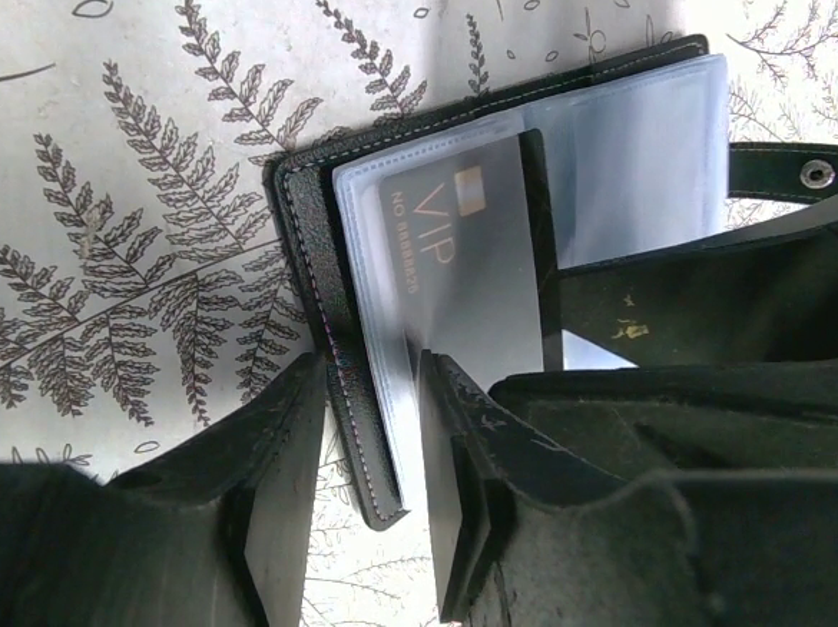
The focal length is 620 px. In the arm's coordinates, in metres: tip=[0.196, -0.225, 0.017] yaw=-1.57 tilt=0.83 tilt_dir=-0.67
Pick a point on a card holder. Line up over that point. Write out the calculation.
Card holder: pixel (798, 172)
Going straight down, the gripper lands at: (370, 365)
Gap right in the picture ≈ 0.157 m
Gap up in the picture ≈ 0.043 m
Picture right, in the arm's axes = (cos(yaw), sin(yaw)) = (cos(-1.57), sin(-1.57)) = (0.001, -1.000)
Picture up, in the arm's axes = (-sin(yaw), cos(yaw)) = (1.000, 0.001)
Move = gap right × picture right + gap up × picture up = 0.157 × (0.001, -1.000) + 0.043 × (1.000, 0.001) = (0.043, -0.157) m
New position = tip + move = (0.196, -0.225) + (0.043, -0.157) = (0.239, -0.382) m
Distance to move = √(0.043² + (-0.157)²) = 0.163 m
Lined up to begin with (within 0.02 m)? 0.163 ≥ 0.02, so no
